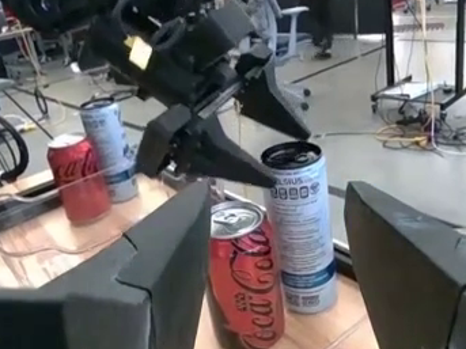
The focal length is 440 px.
spatial distance the silver can @ [298, 198] to the red can @ [83, 190]	0.361 m
depth to the red can @ [83, 190]	0.612 m
grip width for the red can @ [83, 190]	0.058 m
est. length of the red can @ [83, 190]	0.128 m
the silver can @ [298, 198] camera range	0.367 m
